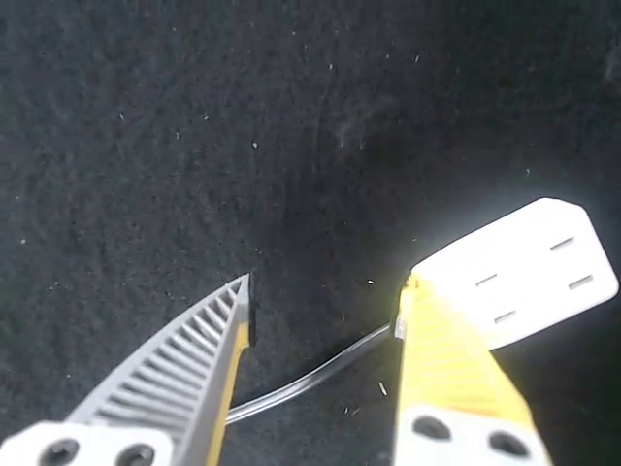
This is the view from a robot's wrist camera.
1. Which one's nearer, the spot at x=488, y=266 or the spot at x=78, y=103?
spot at x=488, y=266
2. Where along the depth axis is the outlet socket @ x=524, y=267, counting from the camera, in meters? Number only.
0.123
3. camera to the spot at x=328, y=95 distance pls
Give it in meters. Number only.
0.140
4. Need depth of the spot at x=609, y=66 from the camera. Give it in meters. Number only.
0.135
